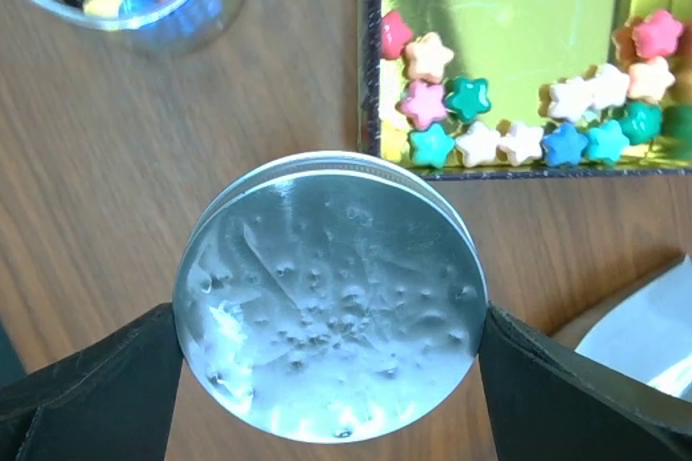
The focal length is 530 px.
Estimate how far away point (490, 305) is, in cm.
13.9
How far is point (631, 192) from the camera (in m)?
0.311
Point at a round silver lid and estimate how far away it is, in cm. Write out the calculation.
Location: (332, 297)
Edges: (183, 261), (480, 335)
Span in pixels = √((480 - 183)² + (335 - 261)²) = 306 px
True span ≈ 7.8 cm
Depth = focal length × true span / span in pixels = 530 × 7.8 / 306 = 13.5 cm
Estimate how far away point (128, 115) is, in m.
0.269
